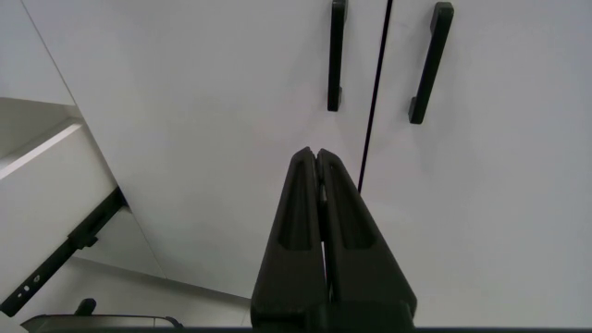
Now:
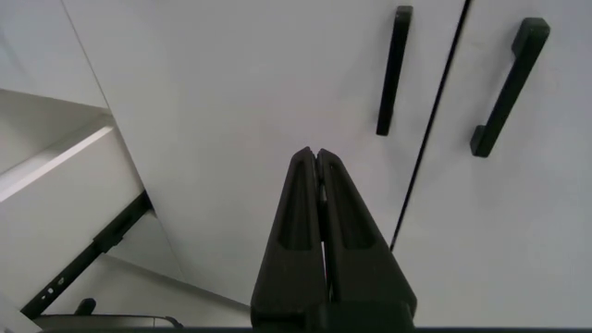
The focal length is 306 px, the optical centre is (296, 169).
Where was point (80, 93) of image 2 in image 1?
[44, 92]
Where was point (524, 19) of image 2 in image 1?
[437, 3]
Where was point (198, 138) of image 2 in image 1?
[167, 128]
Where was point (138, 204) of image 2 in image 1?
[111, 201]
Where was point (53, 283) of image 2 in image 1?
[28, 281]
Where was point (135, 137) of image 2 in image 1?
[104, 132]
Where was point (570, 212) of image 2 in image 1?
[495, 168]
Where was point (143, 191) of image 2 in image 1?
[116, 188]
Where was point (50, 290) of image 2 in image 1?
[26, 288]
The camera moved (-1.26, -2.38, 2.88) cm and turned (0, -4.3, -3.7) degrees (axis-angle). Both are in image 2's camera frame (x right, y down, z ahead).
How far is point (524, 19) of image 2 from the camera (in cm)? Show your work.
Same point in image 1: (437, 3)
Lens distortion: small
With the camera's turn undone = (437, 3) rotated by (0, 4.3, 3.7) degrees = (477, 7)
Disparity in x = 477 − 524 = -47 px
Pixels from centre = 477 − 296 = 181 px
Depth = (focal length × move right − pixels from centre × move ahead) ÷ disparity = (306 × (-1.26) − 181 × 2.88) ÷ (-47) = (-385.56 − 521.28) ÷ (-47) = -906.84 ÷ (-47) = 19.3 cm
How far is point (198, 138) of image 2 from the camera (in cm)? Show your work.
Same point in image 1: (167, 128)
Lens distortion: small
With the camera's turn undone = (167, 128) rotated by (0, 4.3, 3.7) degrees = (196, 122)
Disparity in y = 122 − 138 = -16 px
Pixels from centre = 122 − 169 = -47 px
Depth = (focal length × move down − pixels from centre × move ahead) ÷ disparity = (306 × (-2.38) − (-47) × 2.88) ÷ (-16) = (-728.28 − (-135.36)) ÷ (-16) = -592.92 ÷ (-16) = 37.1 cm
